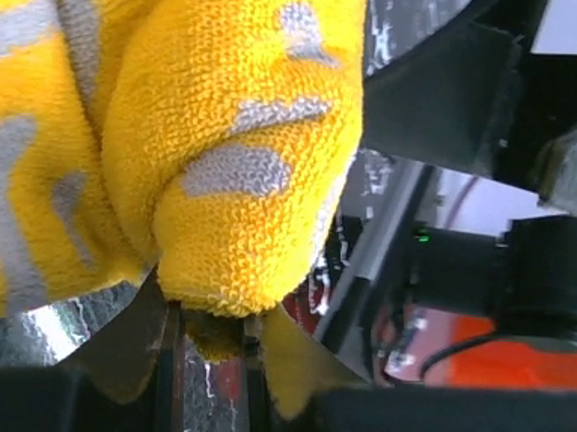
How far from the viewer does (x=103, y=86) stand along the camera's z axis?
0.376 ft

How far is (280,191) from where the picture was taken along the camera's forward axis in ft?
0.347

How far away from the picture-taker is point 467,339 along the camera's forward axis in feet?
1.489

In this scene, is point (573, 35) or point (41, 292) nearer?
point (41, 292)

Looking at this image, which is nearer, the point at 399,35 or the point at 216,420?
the point at 216,420

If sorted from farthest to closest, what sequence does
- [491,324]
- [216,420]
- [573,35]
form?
[573,35] → [491,324] → [216,420]

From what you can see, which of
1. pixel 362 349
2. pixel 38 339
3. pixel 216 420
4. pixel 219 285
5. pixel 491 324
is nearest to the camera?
pixel 219 285

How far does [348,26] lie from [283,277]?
0.054 metres

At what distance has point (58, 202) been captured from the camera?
0.380 ft

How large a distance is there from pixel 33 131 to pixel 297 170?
0.051 meters

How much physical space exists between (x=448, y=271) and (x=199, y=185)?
14.07 inches

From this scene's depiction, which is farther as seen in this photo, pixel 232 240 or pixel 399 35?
pixel 399 35

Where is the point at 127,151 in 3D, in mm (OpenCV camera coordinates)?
(-31, -12, 109)

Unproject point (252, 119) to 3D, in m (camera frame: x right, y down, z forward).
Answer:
(-0.007, -0.017, 0.106)

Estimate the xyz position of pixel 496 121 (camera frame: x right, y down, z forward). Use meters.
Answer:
(0.076, -0.035, 0.226)

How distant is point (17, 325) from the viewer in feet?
0.419

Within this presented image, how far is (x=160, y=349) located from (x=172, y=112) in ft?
0.139

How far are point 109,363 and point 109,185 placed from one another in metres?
0.047

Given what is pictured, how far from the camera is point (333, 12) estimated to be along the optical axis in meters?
0.117

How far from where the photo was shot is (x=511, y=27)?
218 millimetres

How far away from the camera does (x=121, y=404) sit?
5.7 cm

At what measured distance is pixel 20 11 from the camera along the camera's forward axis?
100 mm

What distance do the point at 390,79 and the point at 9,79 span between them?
0.433ft
